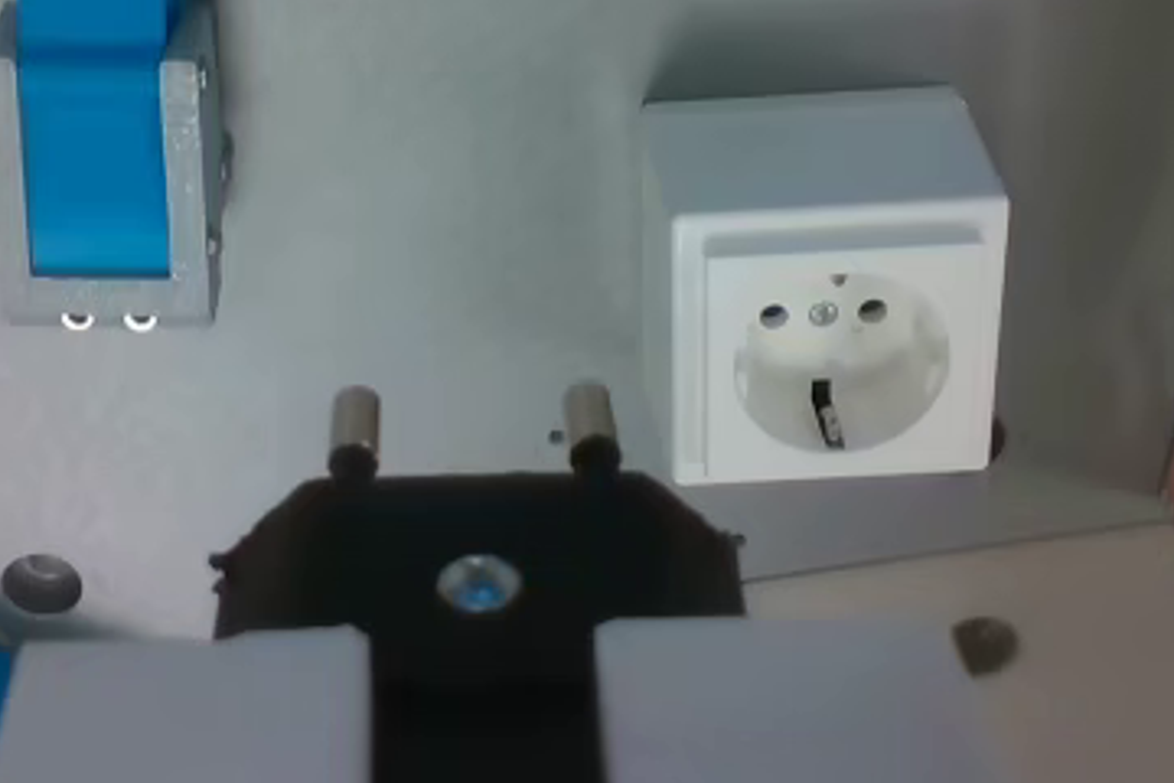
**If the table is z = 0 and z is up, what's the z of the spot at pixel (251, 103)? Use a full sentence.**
The spot at pixel (251, 103) is 0 mm above the table.

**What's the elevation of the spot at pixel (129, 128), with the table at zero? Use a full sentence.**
The spot at pixel (129, 128) is 40 mm above the table.

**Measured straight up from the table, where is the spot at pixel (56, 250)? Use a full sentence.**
Measured up from the table, the spot at pixel (56, 250) is at 40 mm.

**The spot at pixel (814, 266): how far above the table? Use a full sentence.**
The spot at pixel (814, 266) is 49 mm above the table.

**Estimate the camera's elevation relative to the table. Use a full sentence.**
The lens's height over the table is 355 mm.

